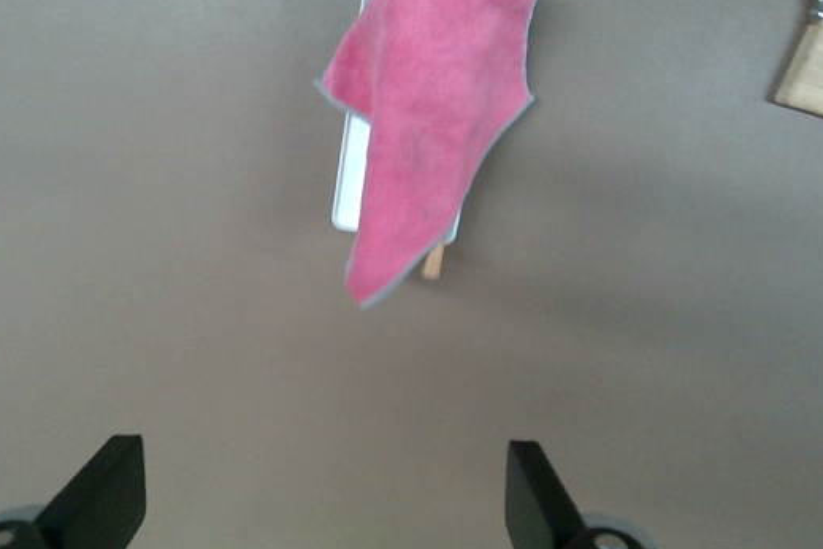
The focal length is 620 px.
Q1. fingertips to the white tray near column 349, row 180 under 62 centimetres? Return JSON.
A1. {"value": true}

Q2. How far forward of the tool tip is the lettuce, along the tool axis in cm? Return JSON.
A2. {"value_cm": null}

